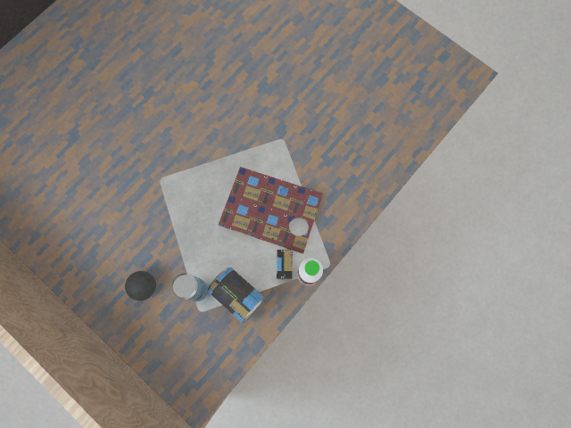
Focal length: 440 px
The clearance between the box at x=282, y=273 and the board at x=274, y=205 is 0.006 meters.
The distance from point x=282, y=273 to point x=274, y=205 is 0.171 meters.
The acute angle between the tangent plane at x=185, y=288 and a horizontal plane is 0°.
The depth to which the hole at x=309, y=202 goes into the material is 0.004 meters.
